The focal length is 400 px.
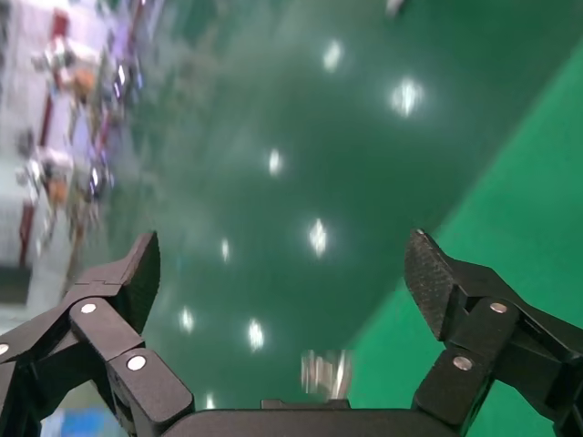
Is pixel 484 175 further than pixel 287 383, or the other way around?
pixel 287 383

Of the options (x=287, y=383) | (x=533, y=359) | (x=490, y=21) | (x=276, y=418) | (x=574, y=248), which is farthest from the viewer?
(x=287, y=383)

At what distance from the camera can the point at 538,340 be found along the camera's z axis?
108mm

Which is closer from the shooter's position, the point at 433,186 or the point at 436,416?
the point at 436,416

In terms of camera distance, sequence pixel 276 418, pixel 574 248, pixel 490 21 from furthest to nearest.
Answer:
pixel 490 21 > pixel 574 248 > pixel 276 418

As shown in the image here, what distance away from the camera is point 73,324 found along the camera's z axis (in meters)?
0.099

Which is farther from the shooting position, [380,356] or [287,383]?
[287,383]

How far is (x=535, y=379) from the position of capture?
10.5cm

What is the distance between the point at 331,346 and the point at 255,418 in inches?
15.62

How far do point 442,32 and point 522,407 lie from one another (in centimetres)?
32.5

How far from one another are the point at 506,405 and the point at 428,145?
222 mm

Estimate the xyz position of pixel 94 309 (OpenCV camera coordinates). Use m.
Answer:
(-0.053, 0.025, 0.101)

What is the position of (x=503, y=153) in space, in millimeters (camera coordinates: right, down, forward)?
(164, -51, 323)

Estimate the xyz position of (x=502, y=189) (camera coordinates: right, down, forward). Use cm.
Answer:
(16.1, -2.2, 31.8)

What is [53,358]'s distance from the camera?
3.64 inches

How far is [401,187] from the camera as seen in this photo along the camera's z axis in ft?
1.315

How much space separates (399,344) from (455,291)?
0.874 feet

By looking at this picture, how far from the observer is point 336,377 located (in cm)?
43.4

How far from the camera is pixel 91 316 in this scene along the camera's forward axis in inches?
3.88

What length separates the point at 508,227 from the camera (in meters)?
0.310

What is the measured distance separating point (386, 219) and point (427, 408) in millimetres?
343

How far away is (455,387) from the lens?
0.082 meters

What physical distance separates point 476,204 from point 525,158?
4.7 centimetres
